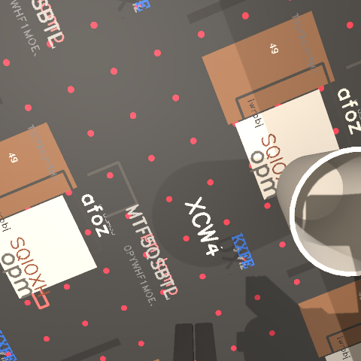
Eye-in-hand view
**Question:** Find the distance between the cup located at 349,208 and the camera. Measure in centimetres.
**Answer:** 27.7 cm.

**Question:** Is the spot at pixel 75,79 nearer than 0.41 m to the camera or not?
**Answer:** Yes.

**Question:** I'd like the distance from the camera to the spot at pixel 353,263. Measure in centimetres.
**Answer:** 23.0 cm.

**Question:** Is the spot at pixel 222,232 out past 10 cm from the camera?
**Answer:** Yes.

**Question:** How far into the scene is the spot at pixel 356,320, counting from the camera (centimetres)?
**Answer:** 31.3 cm.

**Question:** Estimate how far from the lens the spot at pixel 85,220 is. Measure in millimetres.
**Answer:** 302 mm.

